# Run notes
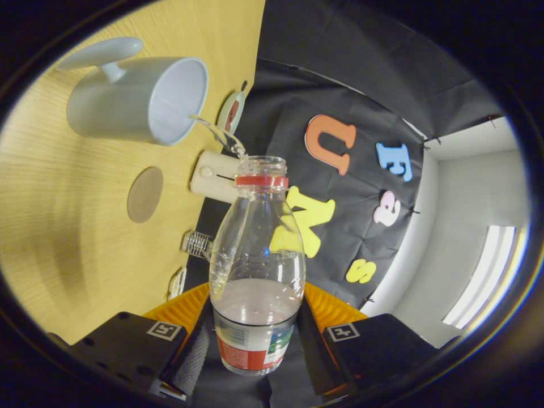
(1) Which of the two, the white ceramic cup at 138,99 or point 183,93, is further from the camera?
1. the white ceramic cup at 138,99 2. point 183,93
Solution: 2. point 183,93
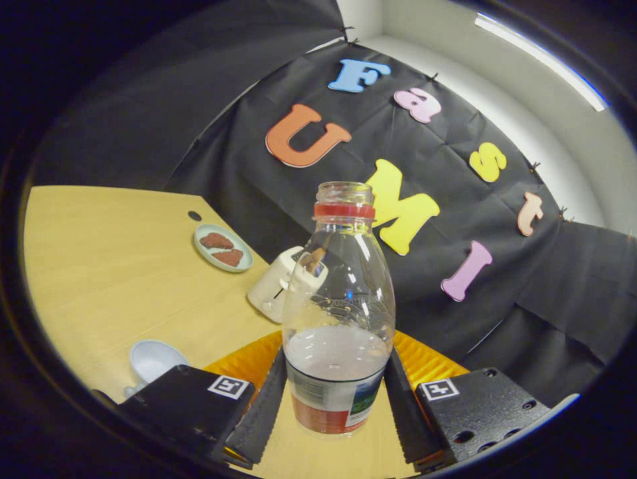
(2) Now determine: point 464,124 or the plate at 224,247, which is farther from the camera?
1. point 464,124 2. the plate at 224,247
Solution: 1. point 464,124
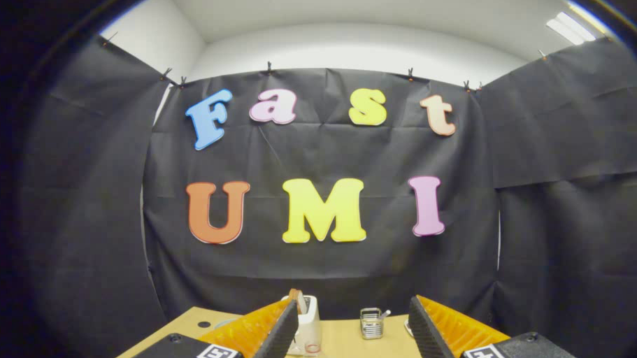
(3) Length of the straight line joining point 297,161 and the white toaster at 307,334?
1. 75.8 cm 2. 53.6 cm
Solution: 1. 75.8 cm
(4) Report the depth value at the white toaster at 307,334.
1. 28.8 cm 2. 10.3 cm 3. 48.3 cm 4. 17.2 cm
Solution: 3. 48.3 cm
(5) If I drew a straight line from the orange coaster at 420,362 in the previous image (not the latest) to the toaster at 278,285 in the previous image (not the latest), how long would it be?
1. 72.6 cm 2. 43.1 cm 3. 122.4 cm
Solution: 2. 43.1 cm
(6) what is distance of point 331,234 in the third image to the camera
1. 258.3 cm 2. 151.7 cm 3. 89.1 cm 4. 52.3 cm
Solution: 3. 89.1 cm
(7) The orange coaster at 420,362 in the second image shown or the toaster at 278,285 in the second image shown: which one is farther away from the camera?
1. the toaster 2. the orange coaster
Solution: 1. the toaster
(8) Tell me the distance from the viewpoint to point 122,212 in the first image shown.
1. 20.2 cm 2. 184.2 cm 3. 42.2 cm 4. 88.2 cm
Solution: 1. 20.2 cm
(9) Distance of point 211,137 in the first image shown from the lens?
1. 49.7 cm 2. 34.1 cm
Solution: 1. 49.7 cm
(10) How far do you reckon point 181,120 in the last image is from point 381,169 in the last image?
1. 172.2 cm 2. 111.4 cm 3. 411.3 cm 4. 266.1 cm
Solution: 2. 111.4 cm
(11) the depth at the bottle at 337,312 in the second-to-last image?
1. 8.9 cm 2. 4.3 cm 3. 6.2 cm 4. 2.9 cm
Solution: 1. 8.9 cm
